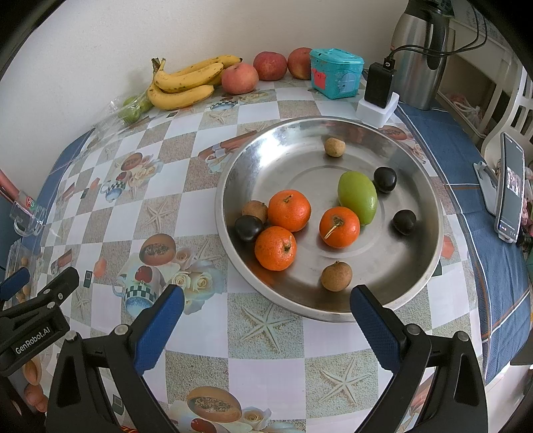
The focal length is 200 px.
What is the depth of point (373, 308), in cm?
7.9
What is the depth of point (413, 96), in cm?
27.2
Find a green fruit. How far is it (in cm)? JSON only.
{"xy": [356, 190], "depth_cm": 17.3}
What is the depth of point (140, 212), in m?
0.236
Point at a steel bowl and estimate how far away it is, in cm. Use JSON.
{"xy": [287, 157], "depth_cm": 23.8}
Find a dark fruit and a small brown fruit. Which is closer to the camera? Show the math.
Dark fruit: pixel (385, 178), depth ≈ 19.1 cm
Small brown fruit: pixel (335, 277), depth ≈ 15.4 cm
Depths: 15.4 < 19.1
Answer: small brown fruit
